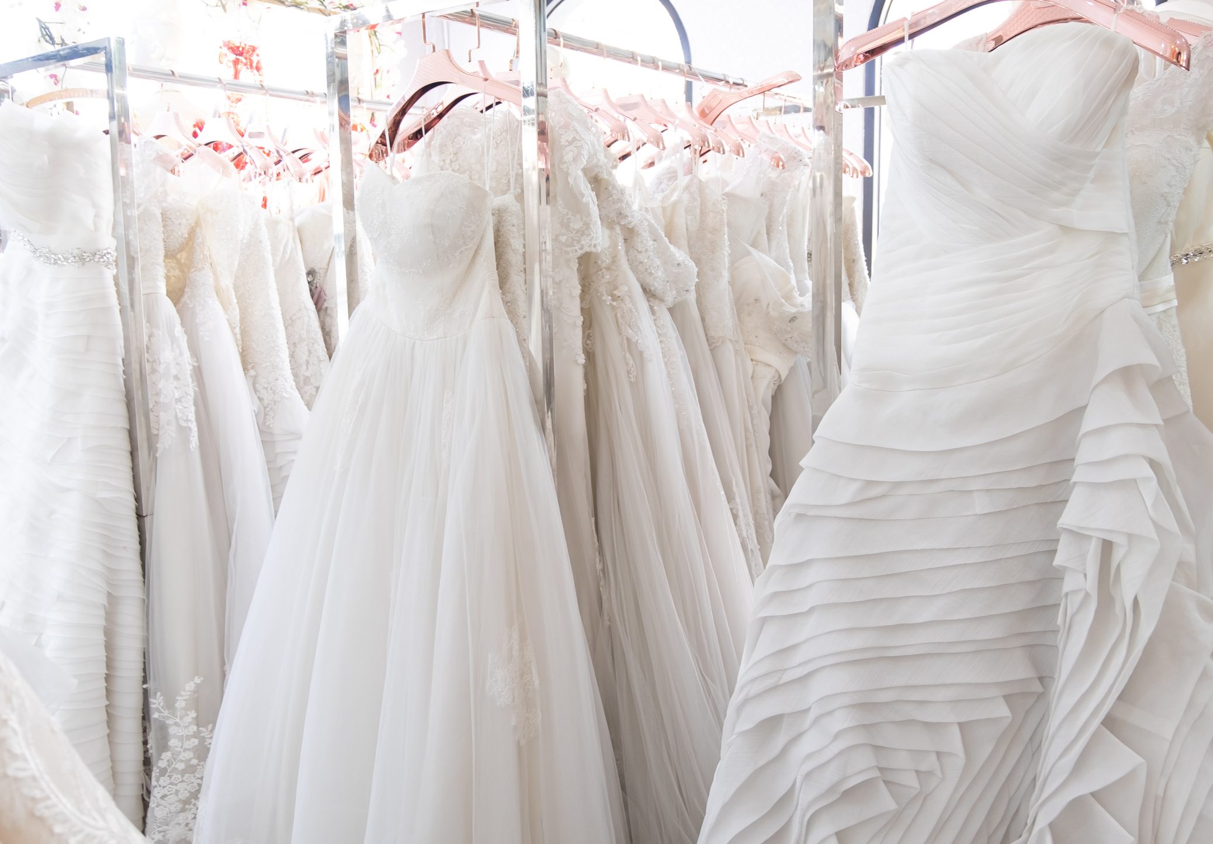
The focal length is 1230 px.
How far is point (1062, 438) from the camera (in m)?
1.99
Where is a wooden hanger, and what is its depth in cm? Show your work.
Position in the image: (66, 96)
Opposite edges: (26, 102), (107, 92)
Size in pixels = √((107 − 26)² + (102 − 92)²) = 82 px
True size ≈ 20.6 cm
Depth = focal length × true size / size in pixels = 1230 × 20.6 / 82 = 309.0 cm
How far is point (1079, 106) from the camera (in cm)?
196.2
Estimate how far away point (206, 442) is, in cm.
306.2
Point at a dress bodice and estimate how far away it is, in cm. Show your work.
Position in the image: (1001, 205)
Opposite edges: (928, 387), (1074, 23)
Size in pixels = √((1074 − 928)² + (387 − 23)²) = 392 px
True size ≈ 64.1 cm
Depth = focal length × true size / size in pixels = 1230 × 64.1 / 392 = 201.1 cm
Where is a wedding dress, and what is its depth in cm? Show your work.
Position in the image: (219, 398)
Opposite edges: (196, 796), (200, 151)
Size in pixels = √((200 − 196)² + (796 − 151)²) = 645 px
True size ≈ 162.4 cm
Depth = focal length × true size / size in pixels = 1230 × 162.4 / 645 = 309.7 cm
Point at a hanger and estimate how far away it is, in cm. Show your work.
Position in the image: (439, 76)
Opposite edges: (392, 107), (518, 89)
Size in pixels = √((518 − 392)² + (107 − 89)²) = 127 px
True size ≈ 28.1 cm
Depth = focal length × true size / size in pixels = 1230 × 28.1 / 127 = 272.1 cm
